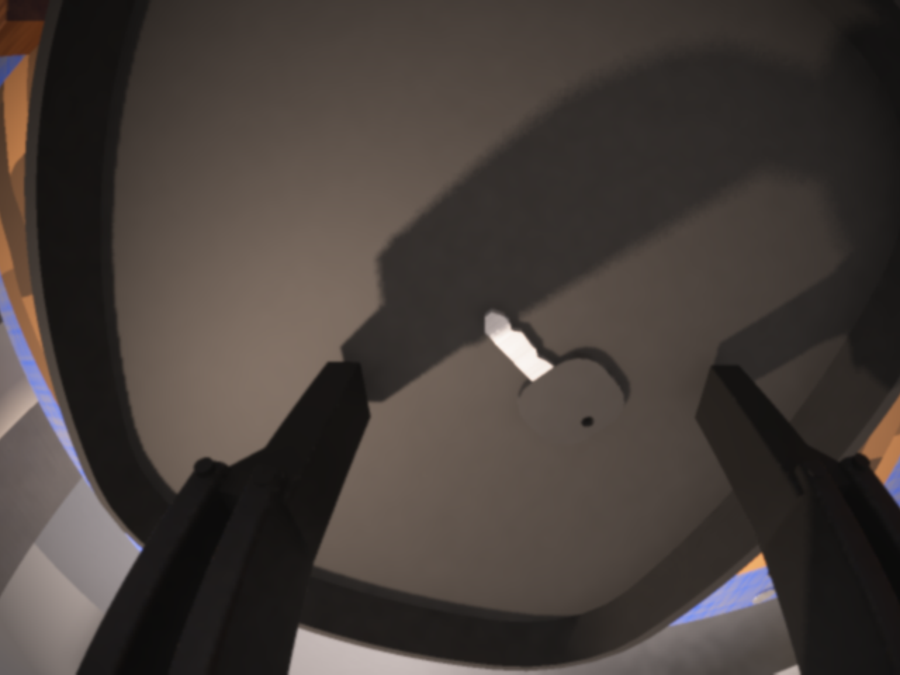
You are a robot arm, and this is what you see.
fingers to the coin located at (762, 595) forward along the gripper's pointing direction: 1.1 cm.
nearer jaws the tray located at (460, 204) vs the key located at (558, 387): The key.
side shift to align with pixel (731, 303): 5.4 cm right.
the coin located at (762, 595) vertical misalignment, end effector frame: 18.3 cm down.
